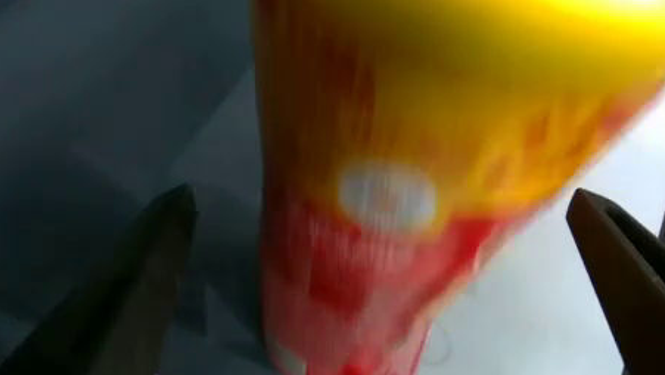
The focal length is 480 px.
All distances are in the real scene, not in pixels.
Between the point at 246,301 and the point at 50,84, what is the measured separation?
0.583 ft

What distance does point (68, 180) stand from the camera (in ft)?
0.855

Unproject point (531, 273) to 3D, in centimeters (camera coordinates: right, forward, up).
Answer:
(53.8, 127.3, -23.4)

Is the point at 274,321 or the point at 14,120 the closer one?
the point at 274,321

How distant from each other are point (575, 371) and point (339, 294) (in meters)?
1.252

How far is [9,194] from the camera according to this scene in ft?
0.828

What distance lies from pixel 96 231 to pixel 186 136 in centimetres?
7.2

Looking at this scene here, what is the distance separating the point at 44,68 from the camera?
0.297 m

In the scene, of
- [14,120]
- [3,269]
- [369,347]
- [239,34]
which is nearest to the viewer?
[369,347]

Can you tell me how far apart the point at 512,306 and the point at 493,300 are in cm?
5.2

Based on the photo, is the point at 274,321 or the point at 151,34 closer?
the point at 274,321

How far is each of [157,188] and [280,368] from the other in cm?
11.9

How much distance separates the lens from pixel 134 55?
0.312 meters

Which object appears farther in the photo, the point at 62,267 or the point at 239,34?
the point at 239,34

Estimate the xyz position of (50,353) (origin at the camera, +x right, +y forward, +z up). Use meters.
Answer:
(-0.045, 0.076, -0.026)

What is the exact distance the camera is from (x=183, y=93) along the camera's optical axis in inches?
11.82

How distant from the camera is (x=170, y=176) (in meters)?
0.268

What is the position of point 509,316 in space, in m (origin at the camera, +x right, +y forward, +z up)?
(0.454, 1.202, -0.332)

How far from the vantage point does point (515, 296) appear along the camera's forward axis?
48.59 inches

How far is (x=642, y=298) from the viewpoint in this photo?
0.305 feet

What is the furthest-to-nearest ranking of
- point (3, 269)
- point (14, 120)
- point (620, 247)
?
point (14, 120) → point (3, 269) → point (620, 247)

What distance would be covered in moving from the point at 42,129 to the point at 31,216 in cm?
5.5

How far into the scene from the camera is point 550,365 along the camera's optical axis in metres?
1.148
